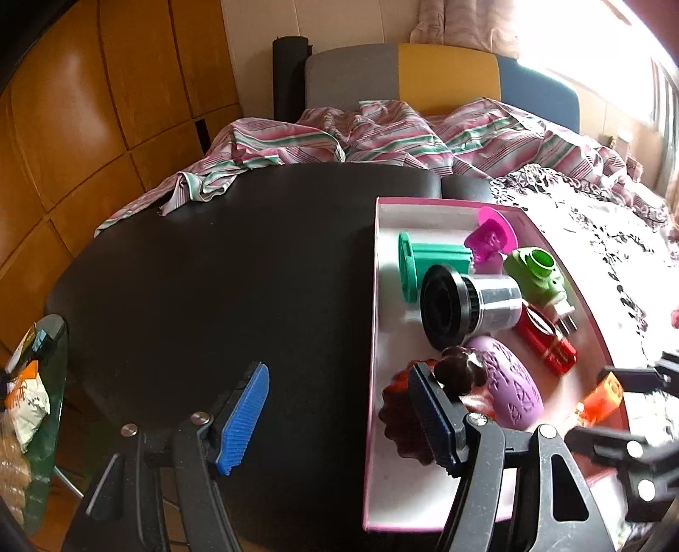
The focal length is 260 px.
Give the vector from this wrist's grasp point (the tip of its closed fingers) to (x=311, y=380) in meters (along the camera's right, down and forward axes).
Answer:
(-0.018, 0.025, 0.050)

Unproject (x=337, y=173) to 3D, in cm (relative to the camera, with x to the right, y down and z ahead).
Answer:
(0.0, -22.9, 44.3)

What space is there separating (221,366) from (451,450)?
0.606 feet

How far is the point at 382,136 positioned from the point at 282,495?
2.323ft

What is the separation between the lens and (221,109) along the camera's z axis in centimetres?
96.7

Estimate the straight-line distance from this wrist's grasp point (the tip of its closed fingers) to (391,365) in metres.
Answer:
0.059

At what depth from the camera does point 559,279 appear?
16.2cm

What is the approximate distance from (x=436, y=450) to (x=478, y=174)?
0.627 metres

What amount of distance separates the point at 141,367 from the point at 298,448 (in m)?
0.179

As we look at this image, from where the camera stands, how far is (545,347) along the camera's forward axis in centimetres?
14.5

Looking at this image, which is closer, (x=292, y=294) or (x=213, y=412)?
(x=213, y=412)

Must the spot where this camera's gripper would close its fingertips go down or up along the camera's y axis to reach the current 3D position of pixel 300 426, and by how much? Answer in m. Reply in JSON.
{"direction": "down", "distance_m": 0.051}

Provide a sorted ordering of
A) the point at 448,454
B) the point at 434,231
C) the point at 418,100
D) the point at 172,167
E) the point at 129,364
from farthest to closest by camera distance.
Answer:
the point at 172,167 → the point at 418,100 → the point at 434,231 → the point at 129,364 → the point at 448,454

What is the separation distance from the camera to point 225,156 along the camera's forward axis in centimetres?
53.8

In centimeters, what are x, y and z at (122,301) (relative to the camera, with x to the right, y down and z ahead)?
(-29.8, 0.6, 27.2)

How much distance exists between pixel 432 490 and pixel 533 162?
71.5 centimetres

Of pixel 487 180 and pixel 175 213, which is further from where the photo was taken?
pixel 175 213

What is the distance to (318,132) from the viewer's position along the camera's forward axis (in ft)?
1.725

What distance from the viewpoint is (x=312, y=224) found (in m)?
0.323

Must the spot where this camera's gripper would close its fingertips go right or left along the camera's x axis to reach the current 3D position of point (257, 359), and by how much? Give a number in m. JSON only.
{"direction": "left", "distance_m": 0.063}

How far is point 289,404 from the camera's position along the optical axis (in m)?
0.169

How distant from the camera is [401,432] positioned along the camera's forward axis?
109 millimetres

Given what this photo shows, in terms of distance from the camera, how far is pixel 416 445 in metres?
0.103

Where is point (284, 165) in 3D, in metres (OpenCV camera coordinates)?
(-0.117, -0.289, 0.514)

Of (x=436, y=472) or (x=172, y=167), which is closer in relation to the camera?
(x=436, y=472)

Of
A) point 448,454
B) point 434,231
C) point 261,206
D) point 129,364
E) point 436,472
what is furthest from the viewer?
point 261,206

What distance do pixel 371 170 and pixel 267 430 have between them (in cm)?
44.1
